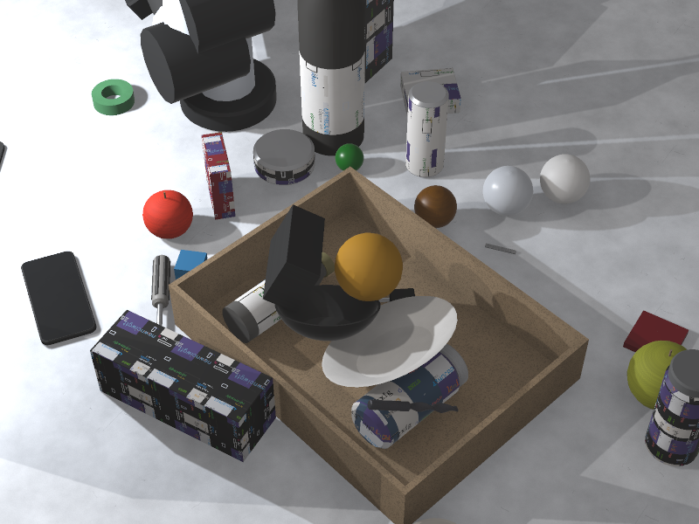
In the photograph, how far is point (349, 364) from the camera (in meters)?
1.44

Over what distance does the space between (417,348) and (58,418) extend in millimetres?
426

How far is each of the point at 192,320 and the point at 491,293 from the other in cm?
36.4

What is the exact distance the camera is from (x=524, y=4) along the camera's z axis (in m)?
1.97

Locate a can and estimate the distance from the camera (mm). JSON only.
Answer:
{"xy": [426, 128], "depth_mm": 1627}

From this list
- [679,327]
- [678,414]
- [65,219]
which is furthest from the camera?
[65,219]

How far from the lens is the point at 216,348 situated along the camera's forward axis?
57.37 inches

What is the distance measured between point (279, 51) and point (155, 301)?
0.54m

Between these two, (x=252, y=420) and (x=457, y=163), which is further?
(x=457, y=163)

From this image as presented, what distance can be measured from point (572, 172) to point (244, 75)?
18.94 inches

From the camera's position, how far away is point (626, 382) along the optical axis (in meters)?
1.46

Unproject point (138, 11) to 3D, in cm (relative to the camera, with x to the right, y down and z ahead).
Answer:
(-30.8, -36.5, 178.6)

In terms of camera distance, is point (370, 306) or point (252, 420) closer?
point (252, 420)

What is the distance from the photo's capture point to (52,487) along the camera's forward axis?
4.475ft

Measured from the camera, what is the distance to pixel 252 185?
168.8 centimetres

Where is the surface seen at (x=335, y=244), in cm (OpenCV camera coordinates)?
(-1.8, -2.4, 160.9)

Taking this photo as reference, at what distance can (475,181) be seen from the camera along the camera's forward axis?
1693 millimetres

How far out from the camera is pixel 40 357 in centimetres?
148.7

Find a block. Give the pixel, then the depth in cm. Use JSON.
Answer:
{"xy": [294, 258], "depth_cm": 141.0}
